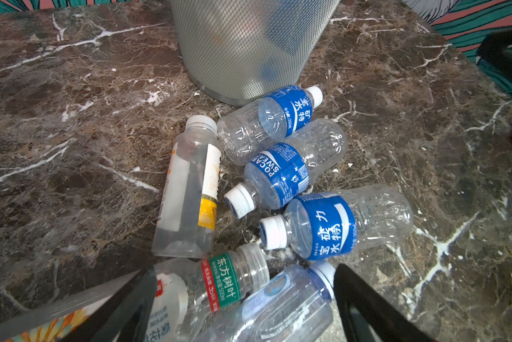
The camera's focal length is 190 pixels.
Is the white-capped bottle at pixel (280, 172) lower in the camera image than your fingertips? No.
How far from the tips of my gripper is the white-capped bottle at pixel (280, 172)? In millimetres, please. Around 122 millimeters to the white-capped bottle at pixel (280, 172).
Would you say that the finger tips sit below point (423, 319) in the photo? No.
